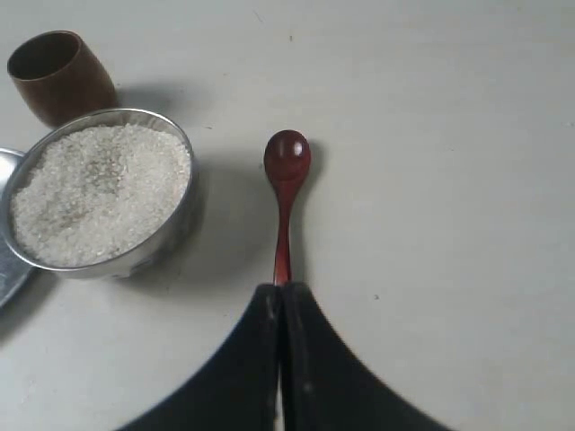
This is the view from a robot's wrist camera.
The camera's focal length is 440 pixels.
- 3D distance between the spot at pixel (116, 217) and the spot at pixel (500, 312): 266 millimeters.
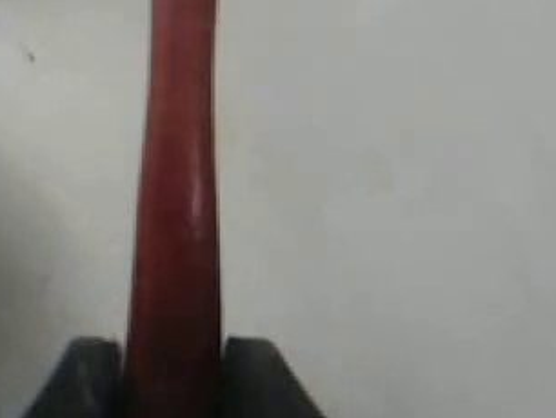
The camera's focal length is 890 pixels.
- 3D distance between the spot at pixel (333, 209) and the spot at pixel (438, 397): 118 millimeters.
